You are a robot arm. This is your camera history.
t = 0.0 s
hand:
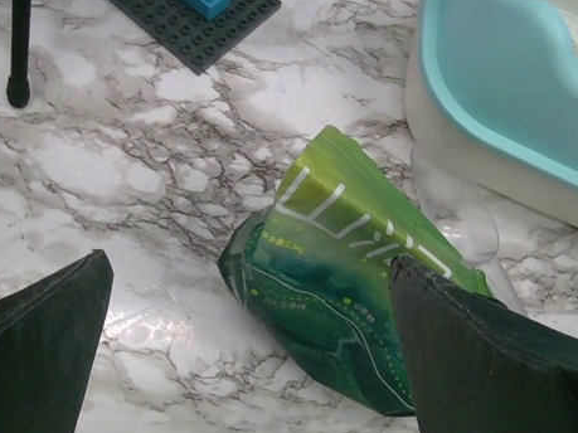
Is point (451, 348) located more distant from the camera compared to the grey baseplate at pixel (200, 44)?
nope

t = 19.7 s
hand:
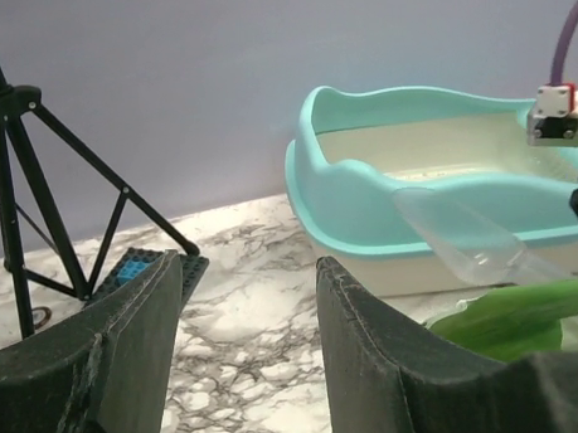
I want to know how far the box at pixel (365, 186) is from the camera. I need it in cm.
52.8

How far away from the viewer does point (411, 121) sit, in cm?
80.3

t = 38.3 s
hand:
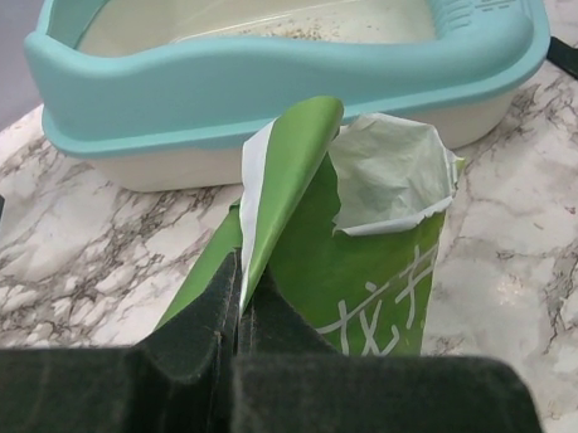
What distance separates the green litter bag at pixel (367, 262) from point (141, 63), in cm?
26.8

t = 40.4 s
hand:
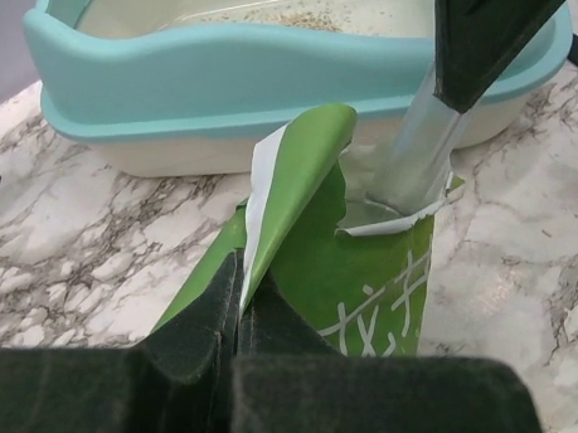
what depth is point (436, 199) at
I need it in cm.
22.0

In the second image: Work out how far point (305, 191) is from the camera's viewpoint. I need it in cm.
61.2

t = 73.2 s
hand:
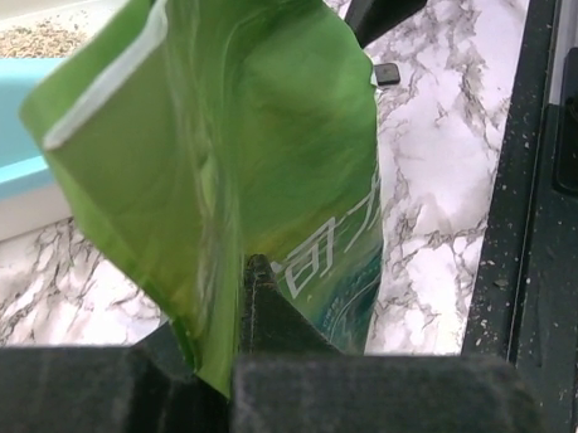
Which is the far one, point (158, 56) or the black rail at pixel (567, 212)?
black rail at pixel (567, 212)

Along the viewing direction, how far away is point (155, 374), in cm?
4.1

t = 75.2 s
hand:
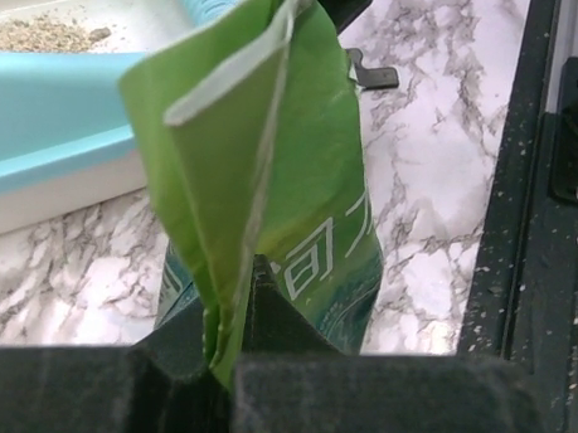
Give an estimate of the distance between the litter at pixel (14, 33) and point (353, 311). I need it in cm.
46.7

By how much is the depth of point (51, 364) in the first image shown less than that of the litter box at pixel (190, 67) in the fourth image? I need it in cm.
25.8

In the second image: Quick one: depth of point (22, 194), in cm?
65.2

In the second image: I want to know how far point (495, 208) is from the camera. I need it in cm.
54.2

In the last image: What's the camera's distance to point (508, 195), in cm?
43.7

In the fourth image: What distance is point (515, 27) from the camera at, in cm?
18.0

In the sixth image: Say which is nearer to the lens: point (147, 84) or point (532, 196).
point (147, 84)

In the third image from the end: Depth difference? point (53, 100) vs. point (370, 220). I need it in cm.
21.5

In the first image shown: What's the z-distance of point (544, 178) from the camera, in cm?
41.4

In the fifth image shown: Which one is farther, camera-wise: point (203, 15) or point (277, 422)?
point (203, 15)

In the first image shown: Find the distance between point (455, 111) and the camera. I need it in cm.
40.2

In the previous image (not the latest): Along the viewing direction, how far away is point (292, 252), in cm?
16.8

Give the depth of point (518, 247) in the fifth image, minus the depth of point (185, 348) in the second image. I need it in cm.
-17.4

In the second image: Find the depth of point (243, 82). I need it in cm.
71.7

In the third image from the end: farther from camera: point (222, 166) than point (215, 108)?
yep

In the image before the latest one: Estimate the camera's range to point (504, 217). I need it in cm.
41.8

